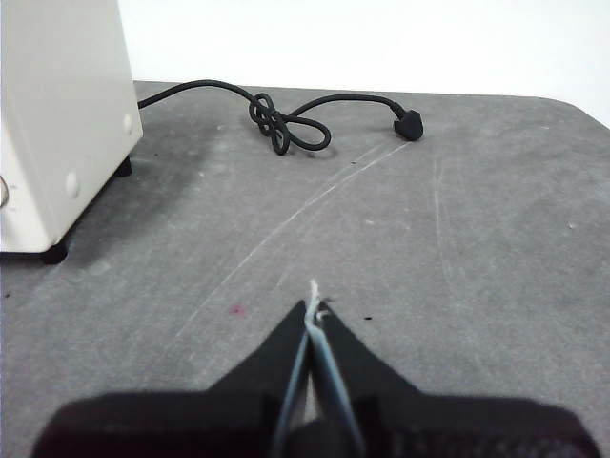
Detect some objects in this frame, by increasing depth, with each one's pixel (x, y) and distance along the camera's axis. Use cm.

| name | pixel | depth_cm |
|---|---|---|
| white metal appliance | [70, 114] | 30.5 |
| black power cord | [271, 122] | 51.7 |

